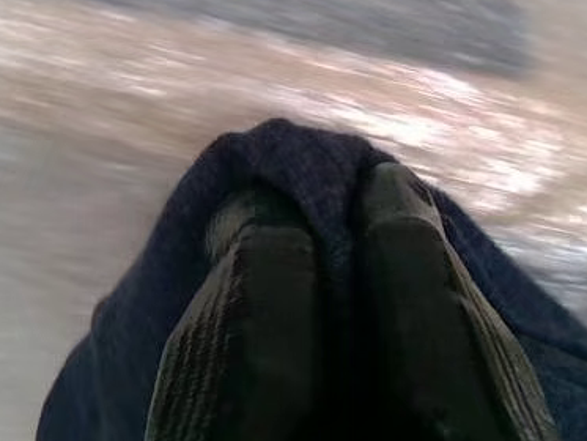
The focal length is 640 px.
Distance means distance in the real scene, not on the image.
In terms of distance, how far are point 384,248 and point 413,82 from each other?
0.17 metres

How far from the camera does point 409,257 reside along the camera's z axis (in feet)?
0.23

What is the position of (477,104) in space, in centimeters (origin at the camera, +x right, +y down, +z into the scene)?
(6.5, -4.1, 22.6)

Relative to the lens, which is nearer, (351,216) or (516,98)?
(351,216)

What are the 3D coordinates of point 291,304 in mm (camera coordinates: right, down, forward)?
(0, 8, 63)

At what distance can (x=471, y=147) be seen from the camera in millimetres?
227

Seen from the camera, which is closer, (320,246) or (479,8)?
(320,246)

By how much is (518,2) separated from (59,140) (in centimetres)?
19.1

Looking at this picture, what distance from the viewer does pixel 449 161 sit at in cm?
22.9

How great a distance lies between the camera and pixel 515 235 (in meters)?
0.23

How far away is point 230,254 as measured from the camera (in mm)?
72

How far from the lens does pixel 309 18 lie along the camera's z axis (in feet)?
0.78

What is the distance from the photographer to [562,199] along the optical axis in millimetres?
230

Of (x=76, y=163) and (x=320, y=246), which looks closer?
(x=320, y=246)

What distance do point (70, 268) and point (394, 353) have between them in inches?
9.01

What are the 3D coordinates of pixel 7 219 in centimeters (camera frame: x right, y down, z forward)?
(-11.9, 0.0, 26.4)

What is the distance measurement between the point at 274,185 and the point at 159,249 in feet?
0.09

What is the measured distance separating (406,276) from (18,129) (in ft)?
0.72

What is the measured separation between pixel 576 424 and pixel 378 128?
149 mm

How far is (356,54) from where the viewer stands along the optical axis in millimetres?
230

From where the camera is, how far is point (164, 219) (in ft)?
0.34
